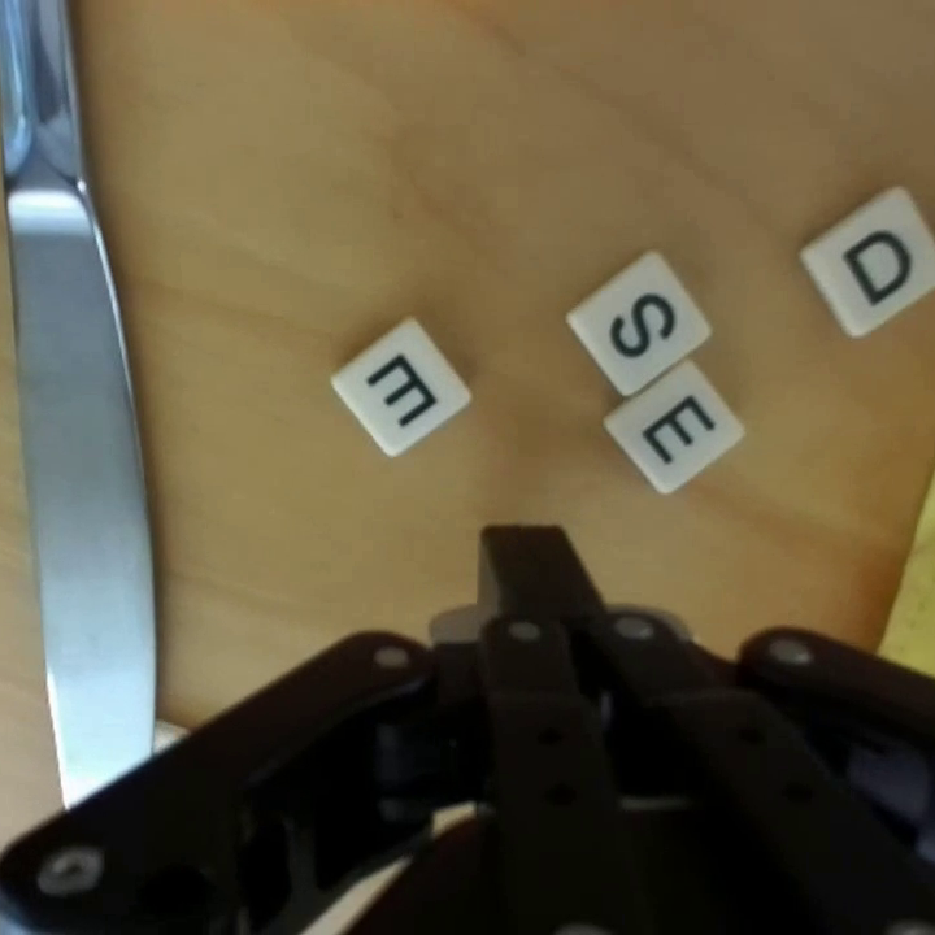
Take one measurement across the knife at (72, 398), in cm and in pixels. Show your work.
True size ~ 2.0 cm
Endpoints: (20, 404), (132, 392)
Size in pixels = sqrt((132 - 20)**2 + (404 - 392)**2) = 113 px
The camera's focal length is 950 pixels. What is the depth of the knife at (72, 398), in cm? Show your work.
Distance = focal length * true size / size in pixels = 950 * 2.0 / 113 = 16.8 cm
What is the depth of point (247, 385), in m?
0.170
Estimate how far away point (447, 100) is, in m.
0.154
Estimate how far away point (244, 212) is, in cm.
16.0
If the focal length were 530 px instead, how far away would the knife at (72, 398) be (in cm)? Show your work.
Distance = focal length * true size / size in pixels = 530 * 2.0 / 113 = 9.4 cm
